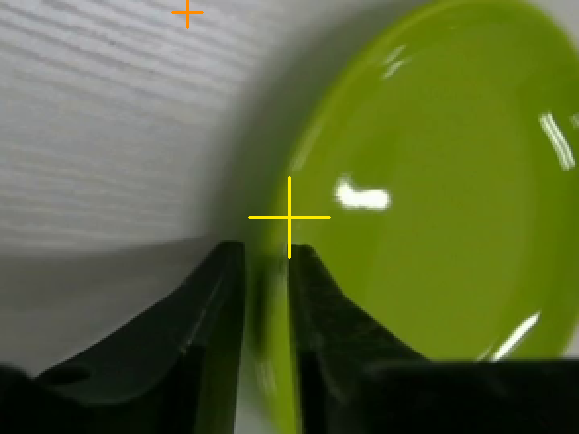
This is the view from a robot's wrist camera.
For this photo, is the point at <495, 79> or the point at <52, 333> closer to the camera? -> point at <52, 333>
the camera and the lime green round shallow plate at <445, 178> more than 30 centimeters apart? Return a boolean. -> false
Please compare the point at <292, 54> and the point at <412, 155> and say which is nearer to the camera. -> point at <292, 54>
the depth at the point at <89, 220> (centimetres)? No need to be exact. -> 13
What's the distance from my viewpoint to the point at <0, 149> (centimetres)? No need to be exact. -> 11
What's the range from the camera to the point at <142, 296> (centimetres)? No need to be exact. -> 14
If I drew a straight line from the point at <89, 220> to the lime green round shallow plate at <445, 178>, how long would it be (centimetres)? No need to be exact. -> 10
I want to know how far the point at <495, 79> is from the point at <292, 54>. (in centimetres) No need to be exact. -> 7
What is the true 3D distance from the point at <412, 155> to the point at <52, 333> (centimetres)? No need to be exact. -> 10
